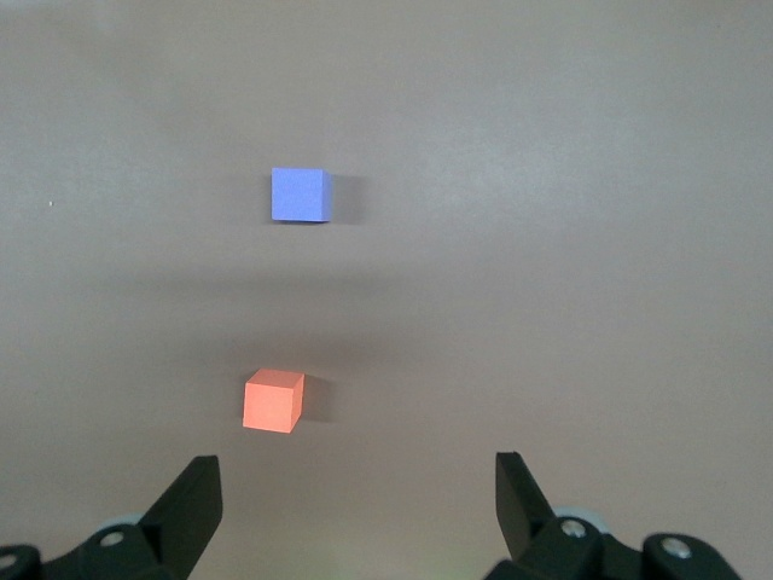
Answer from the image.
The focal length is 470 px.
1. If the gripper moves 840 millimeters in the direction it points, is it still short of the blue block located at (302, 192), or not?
No
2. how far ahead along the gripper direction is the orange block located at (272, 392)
414 millimeters ahead.
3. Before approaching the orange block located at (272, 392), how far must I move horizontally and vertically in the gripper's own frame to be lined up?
You'd move 133 millimeters left and 115 millimeters down.
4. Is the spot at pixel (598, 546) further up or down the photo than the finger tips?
The spot at pixel (598, 546) is further down in the photo.
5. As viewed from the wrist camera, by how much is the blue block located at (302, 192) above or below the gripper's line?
Offset is 130 millimeters up.
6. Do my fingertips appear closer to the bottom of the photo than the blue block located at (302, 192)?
Yes.
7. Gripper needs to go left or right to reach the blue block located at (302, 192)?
That's left.
